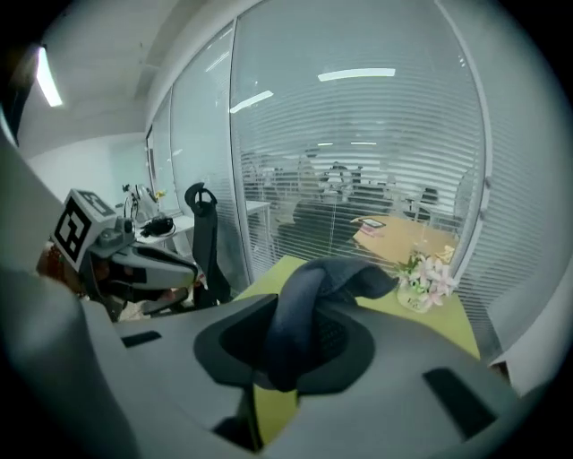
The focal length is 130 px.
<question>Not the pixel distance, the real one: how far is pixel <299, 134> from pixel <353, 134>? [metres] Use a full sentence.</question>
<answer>distance from pixel <299, 134> to pixel <353, 134> is roughly 0.204 metres</answer>
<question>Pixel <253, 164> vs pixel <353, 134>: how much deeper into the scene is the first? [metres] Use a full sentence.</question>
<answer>Measured from the camera, pixel <253, 164> sits behind pixel <353, 134> by 0.252 metres.</answer>
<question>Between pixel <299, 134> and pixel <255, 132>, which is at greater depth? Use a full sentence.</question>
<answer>Comparing pixel <299, 134> with pixel <255, 132>, the object at greater depth is pixel <255, 132>.</answer>
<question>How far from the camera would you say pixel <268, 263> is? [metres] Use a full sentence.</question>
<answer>The range from the camera to pixel <268, 263> is 0.802 metres.</answer>
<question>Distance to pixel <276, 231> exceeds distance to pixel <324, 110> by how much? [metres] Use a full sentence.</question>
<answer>Relative to the camera, pixel <276, 231> is deeper than pixel <324, 110> by 0.304 metres.</answer>
